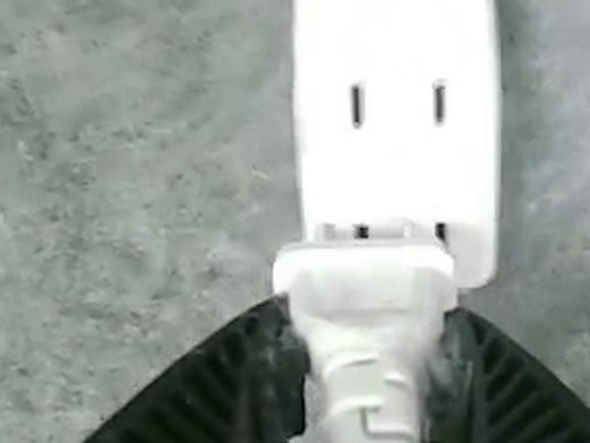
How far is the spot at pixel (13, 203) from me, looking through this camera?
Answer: Somewhere near 16.6 cm.
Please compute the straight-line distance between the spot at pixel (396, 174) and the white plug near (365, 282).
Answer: My estimate is 2.0 cm.
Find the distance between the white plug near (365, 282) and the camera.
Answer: 12.7 cm or so.
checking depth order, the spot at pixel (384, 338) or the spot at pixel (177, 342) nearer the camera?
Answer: The spot at pixel (384, 338) sits closer.
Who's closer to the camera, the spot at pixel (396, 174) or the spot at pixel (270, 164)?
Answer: The spot at pixel (396, 174), I think.
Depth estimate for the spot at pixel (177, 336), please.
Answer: Approximately 17.5 cm.
